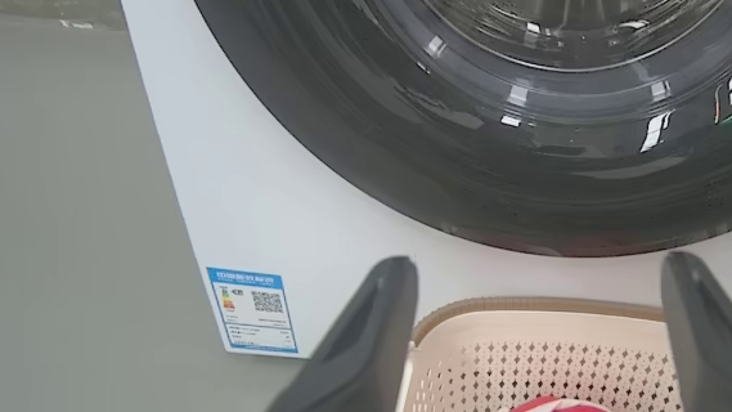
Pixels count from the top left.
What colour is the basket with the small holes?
Pale pinkish beige
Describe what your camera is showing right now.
Between my two dark gripper fingers is a perforated basket with something red and white inside, in front of a white front-loading washing machine with a dark round door and a blue and white label.
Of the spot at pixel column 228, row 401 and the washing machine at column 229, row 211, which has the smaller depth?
washing machine at column 229, row 211
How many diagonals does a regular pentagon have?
A regular pentagon has five diagonals.
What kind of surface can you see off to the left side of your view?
A plain grey floor or wall-like surface
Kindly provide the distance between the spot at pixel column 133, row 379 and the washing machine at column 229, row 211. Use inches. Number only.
9
